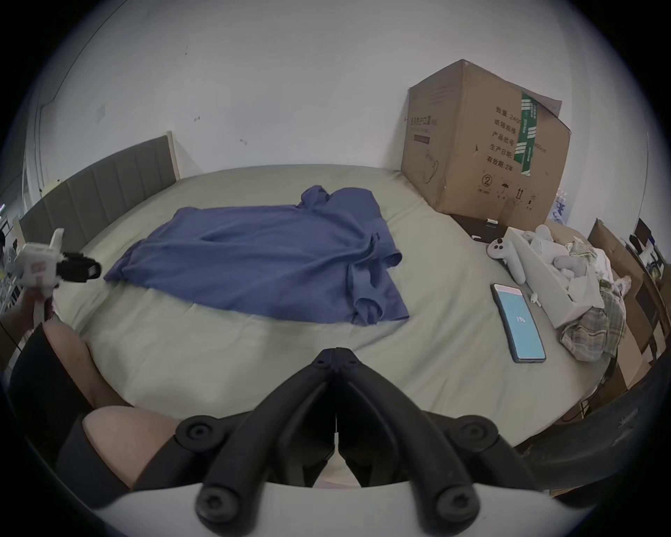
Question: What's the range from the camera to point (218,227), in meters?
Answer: 0.401

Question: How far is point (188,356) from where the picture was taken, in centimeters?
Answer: 19.0

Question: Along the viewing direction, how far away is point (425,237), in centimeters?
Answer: 42.2

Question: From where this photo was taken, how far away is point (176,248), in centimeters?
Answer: 33.0

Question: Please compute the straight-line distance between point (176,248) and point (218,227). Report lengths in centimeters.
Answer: 11.0

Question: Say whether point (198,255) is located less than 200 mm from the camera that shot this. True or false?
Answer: False

